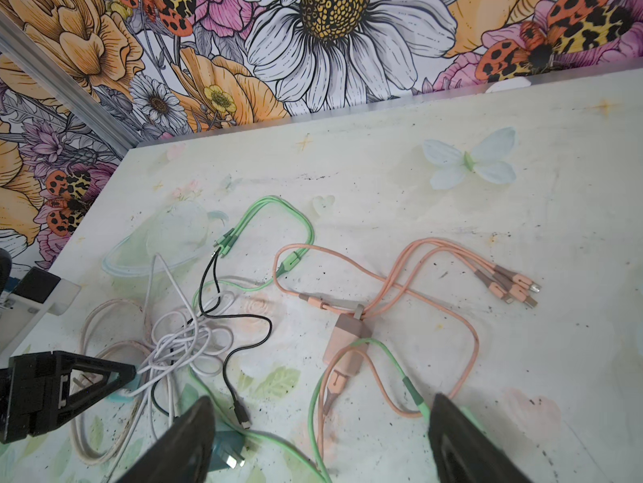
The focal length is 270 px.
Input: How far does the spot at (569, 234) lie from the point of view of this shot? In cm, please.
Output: 26
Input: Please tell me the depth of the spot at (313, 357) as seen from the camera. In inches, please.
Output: 11
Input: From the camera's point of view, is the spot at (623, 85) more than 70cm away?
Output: no
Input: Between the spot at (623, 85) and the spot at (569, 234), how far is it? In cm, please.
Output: 20
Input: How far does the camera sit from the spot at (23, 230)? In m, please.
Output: 0.57
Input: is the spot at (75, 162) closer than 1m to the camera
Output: yes
